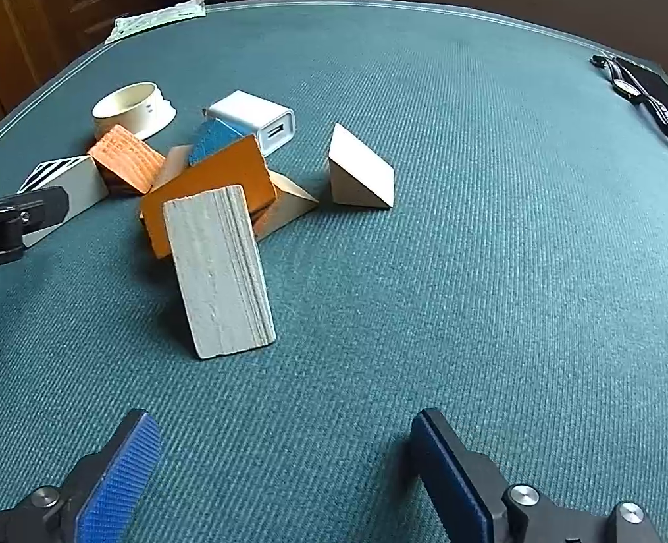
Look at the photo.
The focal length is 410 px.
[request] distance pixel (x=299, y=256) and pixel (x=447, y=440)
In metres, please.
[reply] 0.100 metres
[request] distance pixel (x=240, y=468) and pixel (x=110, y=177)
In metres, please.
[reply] 0.171 metres
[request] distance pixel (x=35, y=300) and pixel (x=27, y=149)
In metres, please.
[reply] 0.196 metres
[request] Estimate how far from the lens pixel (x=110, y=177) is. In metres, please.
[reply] 0.197 metres
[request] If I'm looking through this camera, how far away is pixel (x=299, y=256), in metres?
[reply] 0.169 metres
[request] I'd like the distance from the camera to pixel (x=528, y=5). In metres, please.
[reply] 0.576 metres
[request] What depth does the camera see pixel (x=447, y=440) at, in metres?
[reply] 0.094 metres
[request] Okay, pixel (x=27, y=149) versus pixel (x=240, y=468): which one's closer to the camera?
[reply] pixel (x=240, y=468)
